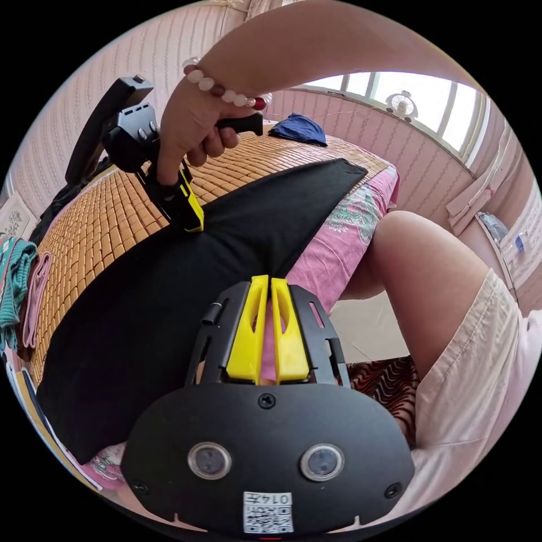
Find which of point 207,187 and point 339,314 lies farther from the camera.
Point 339,314.

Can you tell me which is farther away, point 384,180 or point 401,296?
Point 384,180.

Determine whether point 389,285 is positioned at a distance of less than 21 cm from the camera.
No.

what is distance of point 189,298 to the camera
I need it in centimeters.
16.7 cm.

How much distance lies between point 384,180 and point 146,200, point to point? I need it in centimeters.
80.9 cm.

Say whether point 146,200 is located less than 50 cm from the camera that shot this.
Yes.

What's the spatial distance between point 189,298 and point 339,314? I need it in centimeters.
78.7 cm.

